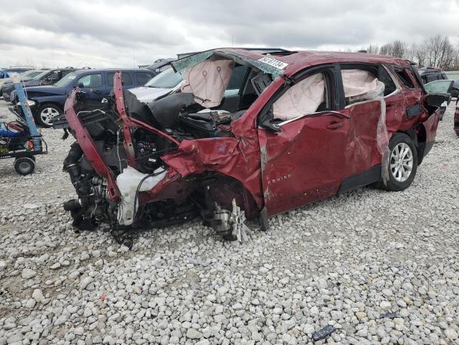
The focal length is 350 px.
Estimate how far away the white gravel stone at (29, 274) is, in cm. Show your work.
Edges: (21, 273), (36, 273)
Physical span ~ 13.2 cm
Span in pixels = 36 - 21 = 15 px
Distance from the camera = focal length * physical span / span in pixels = 350 * 13.2 / 15 = 308.0 cm
